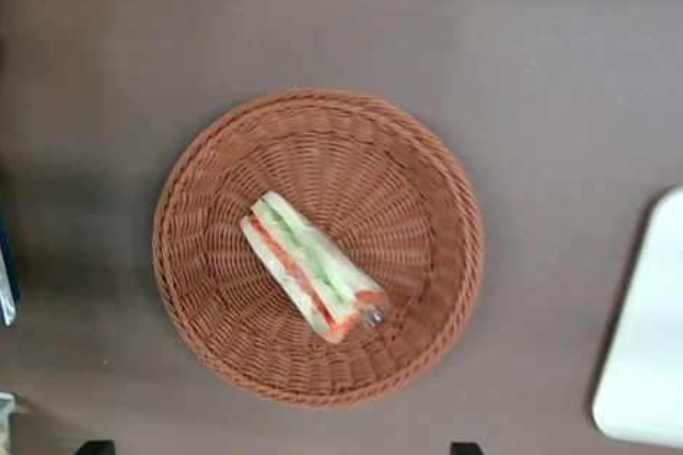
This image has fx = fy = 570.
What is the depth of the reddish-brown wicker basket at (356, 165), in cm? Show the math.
Real size ≈ 29.0 cm
Opposite edges: (153, 247), (482, 247)
Size in pixels = 482 - 153 = 329 px
Depth = focal length * real size / size in pixels = 570 * 29.0 / 329 = 50.2 cm
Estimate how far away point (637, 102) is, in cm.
50.6
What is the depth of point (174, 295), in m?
0.518
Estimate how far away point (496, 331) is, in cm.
57.5
